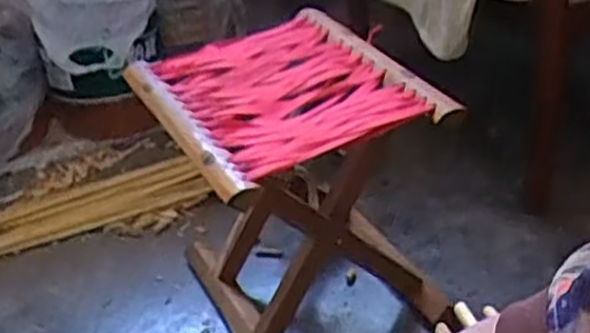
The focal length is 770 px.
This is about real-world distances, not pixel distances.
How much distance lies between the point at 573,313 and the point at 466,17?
2.445ft

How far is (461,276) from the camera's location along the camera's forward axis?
0.961m

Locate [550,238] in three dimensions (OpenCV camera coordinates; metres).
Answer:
(0.340, 0.096, 0.993)

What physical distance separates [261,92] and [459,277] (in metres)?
0.354

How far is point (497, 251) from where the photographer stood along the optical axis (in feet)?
3.228

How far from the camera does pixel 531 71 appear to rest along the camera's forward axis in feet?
3.919

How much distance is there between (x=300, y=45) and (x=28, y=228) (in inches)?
20.80

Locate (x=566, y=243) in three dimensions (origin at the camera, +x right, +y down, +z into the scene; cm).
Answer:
(36.1, 10.3, 99.2)

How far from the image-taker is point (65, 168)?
1.260m

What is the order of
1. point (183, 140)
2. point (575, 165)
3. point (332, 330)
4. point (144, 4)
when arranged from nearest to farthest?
point (183, 140), point (332, 330), point (575, 165), point (144, 4)

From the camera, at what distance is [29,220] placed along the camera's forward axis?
1173 mm

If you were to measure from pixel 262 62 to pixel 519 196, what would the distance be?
458 millimetres

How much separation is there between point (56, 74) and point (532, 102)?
77.6 cm

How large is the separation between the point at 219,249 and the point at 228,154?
311mm

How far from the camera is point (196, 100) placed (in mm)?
825

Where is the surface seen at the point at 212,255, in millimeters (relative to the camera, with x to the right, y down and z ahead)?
(-107, 117, 1016)

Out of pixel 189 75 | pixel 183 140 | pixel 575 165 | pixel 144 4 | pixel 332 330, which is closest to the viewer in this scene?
pixel 183 140

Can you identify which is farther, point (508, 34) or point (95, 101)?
point (95, 101)

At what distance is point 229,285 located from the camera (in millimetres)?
973

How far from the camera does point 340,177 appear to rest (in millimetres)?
1066

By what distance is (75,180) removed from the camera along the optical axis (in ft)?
4.089

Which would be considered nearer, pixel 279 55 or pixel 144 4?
pixel 279 55

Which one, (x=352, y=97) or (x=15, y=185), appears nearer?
(x=352, y=97)
